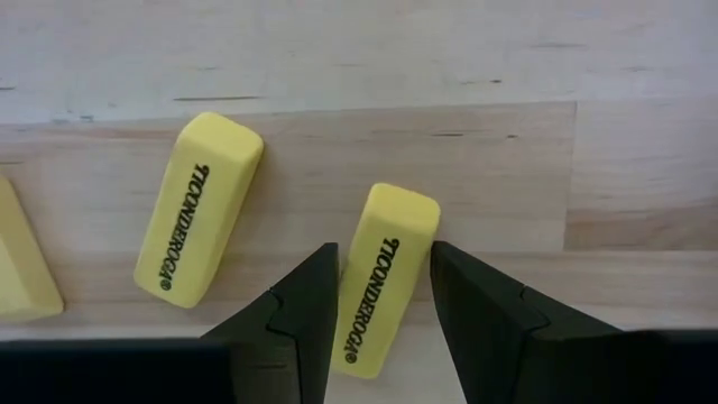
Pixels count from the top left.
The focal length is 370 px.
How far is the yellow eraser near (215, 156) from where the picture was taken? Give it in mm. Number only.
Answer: 102
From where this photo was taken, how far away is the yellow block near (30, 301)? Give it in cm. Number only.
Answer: 11.9
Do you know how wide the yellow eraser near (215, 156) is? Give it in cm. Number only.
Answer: 2.2
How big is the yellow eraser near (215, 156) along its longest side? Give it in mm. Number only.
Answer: 59
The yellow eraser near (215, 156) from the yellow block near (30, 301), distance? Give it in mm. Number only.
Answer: 83
